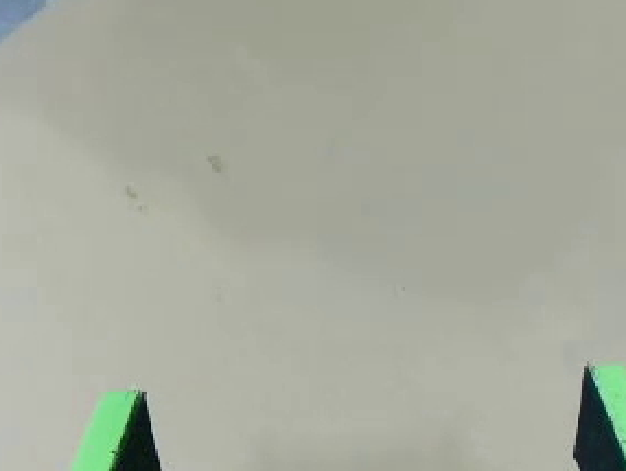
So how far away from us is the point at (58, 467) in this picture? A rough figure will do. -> 47 cm
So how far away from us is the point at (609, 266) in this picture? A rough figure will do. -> 42 cm
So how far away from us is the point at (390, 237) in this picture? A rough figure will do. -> 45 cm
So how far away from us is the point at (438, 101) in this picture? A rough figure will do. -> 46 cm
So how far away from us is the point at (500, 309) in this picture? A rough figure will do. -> 43 cm
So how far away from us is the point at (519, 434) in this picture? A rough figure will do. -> 41 cm
